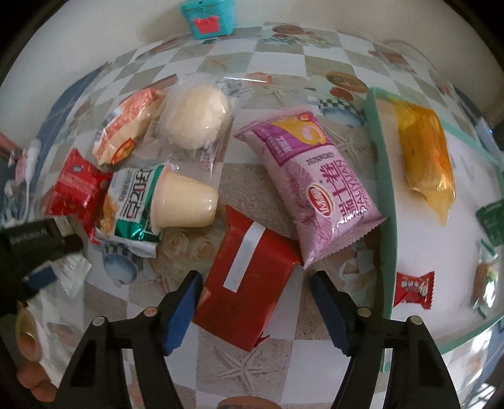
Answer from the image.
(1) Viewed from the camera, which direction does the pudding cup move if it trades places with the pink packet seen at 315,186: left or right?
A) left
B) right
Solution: B
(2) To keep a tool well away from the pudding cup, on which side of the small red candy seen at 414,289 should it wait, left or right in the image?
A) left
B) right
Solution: B
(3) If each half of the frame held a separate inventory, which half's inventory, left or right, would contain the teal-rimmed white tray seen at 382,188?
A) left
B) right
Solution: B
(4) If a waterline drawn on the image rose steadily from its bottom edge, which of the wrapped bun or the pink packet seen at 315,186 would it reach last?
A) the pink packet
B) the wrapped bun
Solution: B
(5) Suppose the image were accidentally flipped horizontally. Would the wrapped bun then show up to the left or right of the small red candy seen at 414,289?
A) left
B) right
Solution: B
